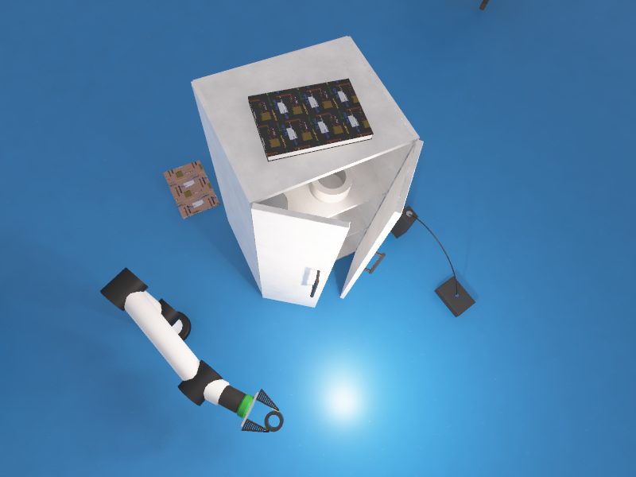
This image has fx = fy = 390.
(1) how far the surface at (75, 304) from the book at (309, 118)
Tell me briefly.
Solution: Just about 1.06 m.
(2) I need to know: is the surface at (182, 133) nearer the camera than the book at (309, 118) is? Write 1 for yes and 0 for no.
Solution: 0
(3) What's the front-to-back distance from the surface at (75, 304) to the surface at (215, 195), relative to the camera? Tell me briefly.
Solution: The surface at (215, 195) is farther by 0.21 m.
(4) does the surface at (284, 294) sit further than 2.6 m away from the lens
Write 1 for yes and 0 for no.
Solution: 0
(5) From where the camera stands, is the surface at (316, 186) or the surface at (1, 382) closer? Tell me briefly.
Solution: The surface at (316, 186), by the look of it.
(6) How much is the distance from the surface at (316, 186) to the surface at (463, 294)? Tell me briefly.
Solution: Roughly 0.78 m.
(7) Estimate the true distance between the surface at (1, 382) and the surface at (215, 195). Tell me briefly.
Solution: Close to 0.91 m.
